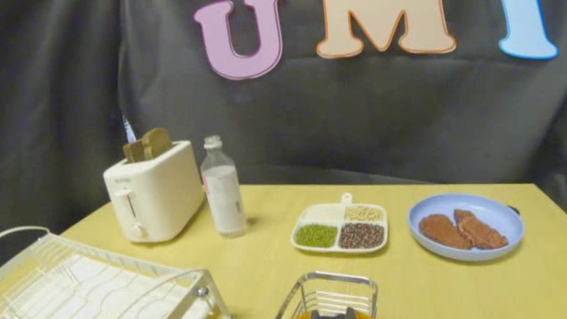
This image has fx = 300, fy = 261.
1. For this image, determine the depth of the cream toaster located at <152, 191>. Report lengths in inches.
~20.1 in
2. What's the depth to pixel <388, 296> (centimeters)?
~31.4 cm
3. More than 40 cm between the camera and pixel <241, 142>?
yes
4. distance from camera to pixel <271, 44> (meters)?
~0.798 m
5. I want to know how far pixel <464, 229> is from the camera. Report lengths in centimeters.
~39.3 cm
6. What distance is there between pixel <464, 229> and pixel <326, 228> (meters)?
~0.226 m
